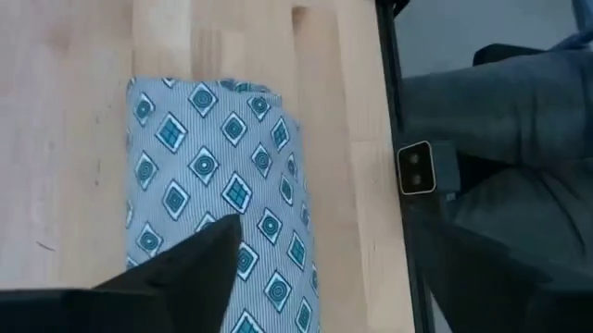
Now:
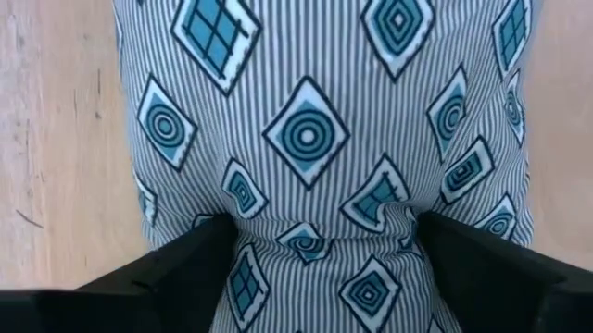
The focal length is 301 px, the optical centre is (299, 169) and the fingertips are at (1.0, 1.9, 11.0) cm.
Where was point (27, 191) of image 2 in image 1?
[45, 229]
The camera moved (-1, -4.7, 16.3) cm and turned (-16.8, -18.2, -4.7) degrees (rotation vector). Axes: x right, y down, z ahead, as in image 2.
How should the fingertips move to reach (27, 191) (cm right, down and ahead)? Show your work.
In image 1: (45, 229)
Lens distortion: small
Without the rotation = (45, 229) rotated by (16.8, 18.2, 4.7) degrees = (179, 123)
Shift in x = 179 − 27 = 152 px
Pixels from centre = 179 − 299 = -120 px
Depth = (focal length × move right − pixels from centre × move ahead) ÷ shift = (301 × (-1) − (-120) × 16.3) ÷ 152 = (-301 − (-1956)) ÷ 152 = 1655 ÷ 152 = 10.9 cm
Right of the camera ≈ -10.0 cm
Down from the camera ≈ 0.8 cm
From the fingertips = (right, down, depth) − fingertips = (-10.0, 0.8, 10.9) − (1.0, 1.9, 11.0) = (-11.0, -1.1, -0.1) cm
Would the fingertips close on that exact spot? no
